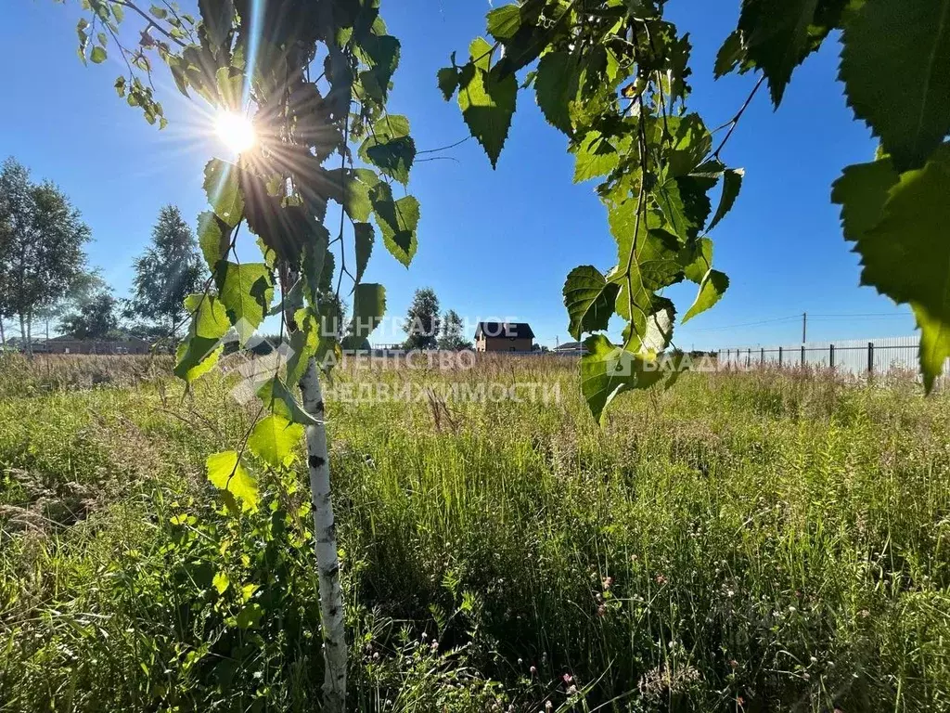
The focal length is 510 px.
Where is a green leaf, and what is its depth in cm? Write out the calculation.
Pixel: (486, 103)
Endpoints: (477, 40), (496, 164)
Size in the image = sqrt((496 - 477)**2 + (164 - 40)**2) = 125 px
Physical size ~ 6.0 cm
Distance = focal length * physical size / size in the image = 510 * 6.0 / 125 = 24.5 cm
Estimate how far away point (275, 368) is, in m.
0.25
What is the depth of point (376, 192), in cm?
25.0
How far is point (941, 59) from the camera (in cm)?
23.2
